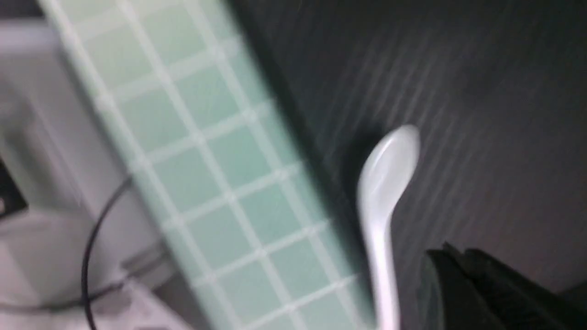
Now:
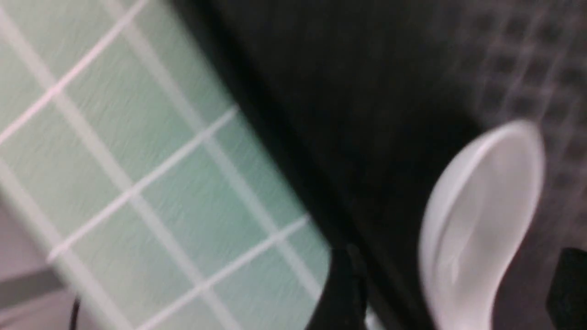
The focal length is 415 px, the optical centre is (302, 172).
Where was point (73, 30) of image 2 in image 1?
[185, 25]
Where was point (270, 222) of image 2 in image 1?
[278, 160]
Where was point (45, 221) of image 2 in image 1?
[132, 138]
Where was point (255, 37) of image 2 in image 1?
[294, 53]
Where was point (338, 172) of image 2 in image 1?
[325, 134]
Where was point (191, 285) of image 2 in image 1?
[222, 193]
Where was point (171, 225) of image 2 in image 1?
[220, 152]
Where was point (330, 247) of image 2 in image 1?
[314, 176]
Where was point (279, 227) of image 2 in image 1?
[283, 164]
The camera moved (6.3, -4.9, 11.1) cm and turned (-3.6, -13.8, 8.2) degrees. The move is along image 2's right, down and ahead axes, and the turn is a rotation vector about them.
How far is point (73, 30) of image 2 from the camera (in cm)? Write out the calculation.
Same point in image 1: (185, 25)
Lens distortion: small
Without the rotation = (185, 25) rotated by (3.6, 13.8, -8.2) degrees = (265, 13)
Disparity in x = 265 - 73 = 192 px
Pixels from centre = 265 - 302 = -37 px
Depth = (focal length × move right - pixels from centre × move ahead) / disparity = (415 × 6.3 - (-37) × 11.1) / 192 = (2614.5 - (-410.7)) / 192 = 3025.2 / 192 = 15.8 cm
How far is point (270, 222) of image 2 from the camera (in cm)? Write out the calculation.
Same point in image 1: (278, 160)
Lens distortion: small
Without the rotation = (278, 160) rotated by (3.6, 13.8, -8.2) degrees = (375, 130)
Disparity in x = 375 - 270 = 105 px
Pixels from centre = 375 - 302 = 73 px
Depth = (focal length × move right - pixels from centre × move ahead) / disparity = (415 × 6.3 - 73 × 11.1) / 105 = (2614.5 - 810.3) / 105 = 1804.2 / 105 = 17.2 cm
